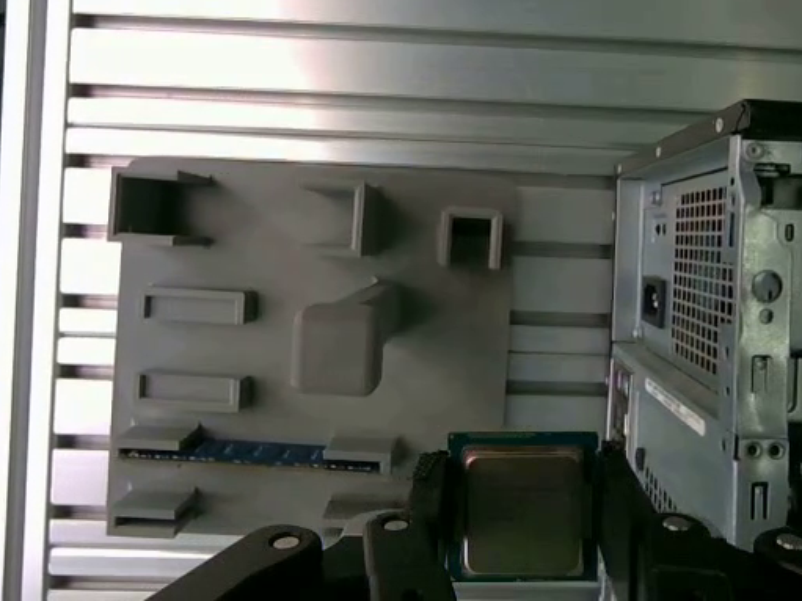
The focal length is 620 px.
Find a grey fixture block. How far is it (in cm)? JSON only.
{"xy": [339, 338], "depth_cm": 20.8}
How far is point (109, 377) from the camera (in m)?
0.349
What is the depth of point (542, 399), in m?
0.356
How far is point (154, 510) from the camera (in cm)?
31.9
